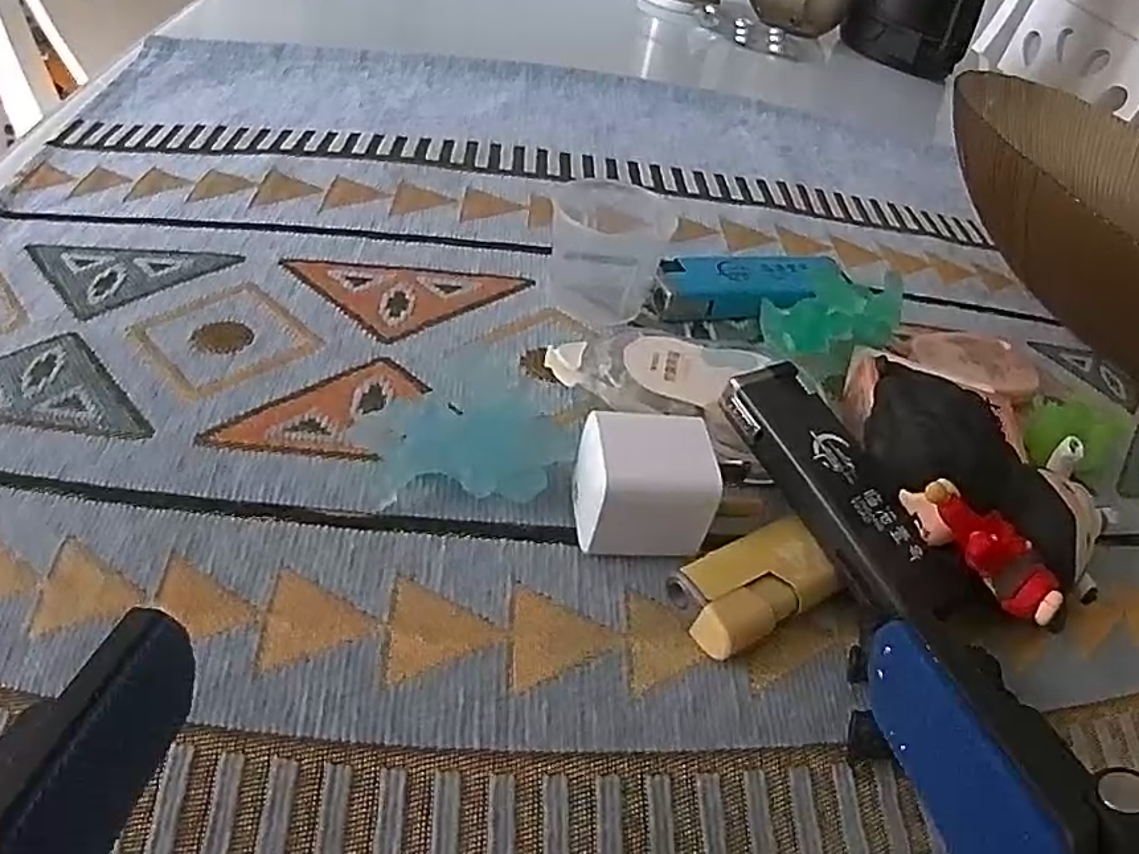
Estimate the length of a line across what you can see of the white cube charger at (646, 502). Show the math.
True size ≈ 3.3 cm
Endpoints: (644, 555), (650, 414)
Size in pixels = √((650 − 644)² + (555 − 414)²) = 141 px
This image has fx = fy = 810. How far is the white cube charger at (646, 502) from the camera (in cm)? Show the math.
Depth = focal length × true size ÷ size in pixels = 810 × 3.3 ÷ 141 = 19.0 cm
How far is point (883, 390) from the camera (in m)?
0.18
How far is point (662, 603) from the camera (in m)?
0.18
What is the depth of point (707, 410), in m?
0.21
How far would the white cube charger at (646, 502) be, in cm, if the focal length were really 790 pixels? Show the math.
Depth = focal length × true size ÷ size in pixels = 790 × 3.3 ÷ 141 = 18.5 cm
